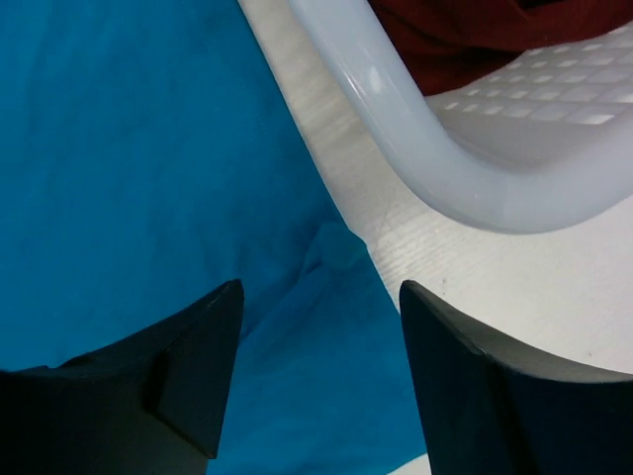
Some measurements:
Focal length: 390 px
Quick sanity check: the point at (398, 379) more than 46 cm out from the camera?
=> No
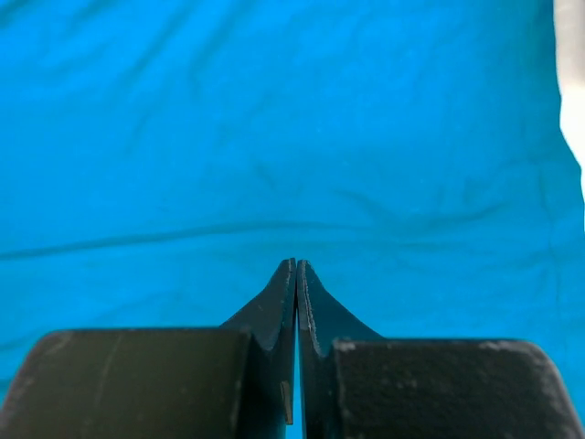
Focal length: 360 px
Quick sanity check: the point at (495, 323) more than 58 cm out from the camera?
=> No
